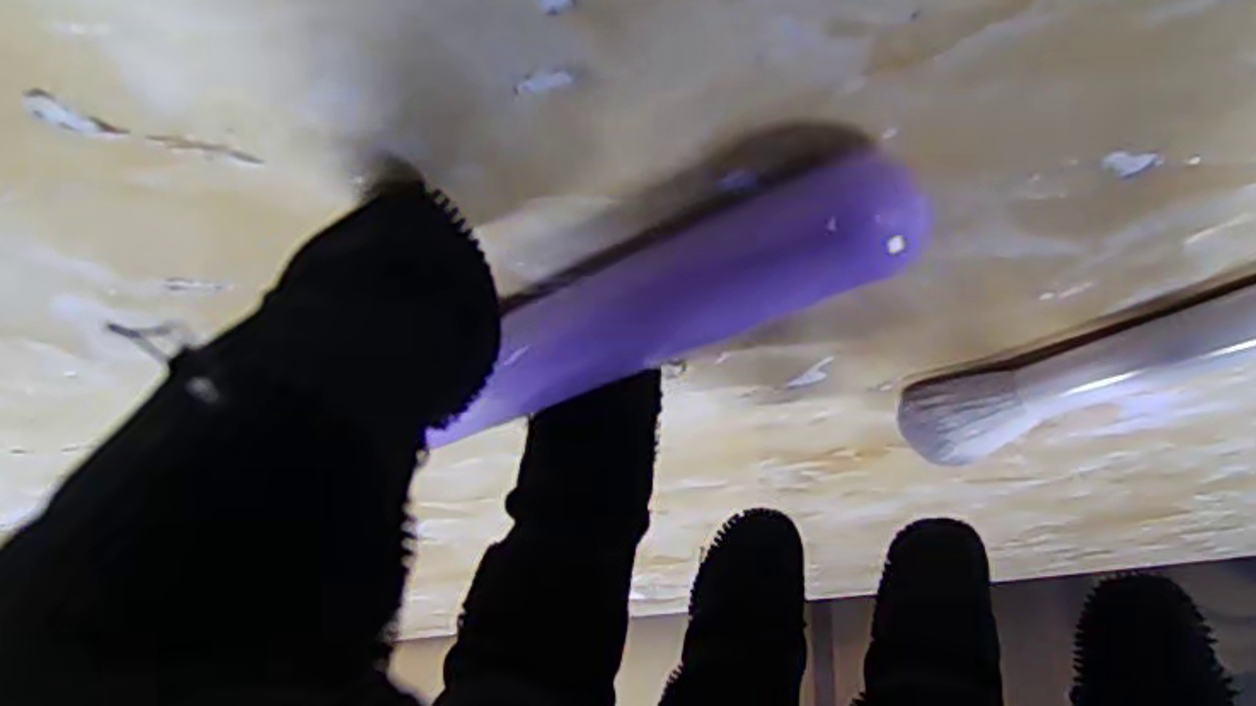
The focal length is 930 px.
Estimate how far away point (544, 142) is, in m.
0.103
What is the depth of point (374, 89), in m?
0.092
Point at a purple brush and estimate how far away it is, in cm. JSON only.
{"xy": [825, 232], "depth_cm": 10.9}
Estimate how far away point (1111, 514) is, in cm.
33.1
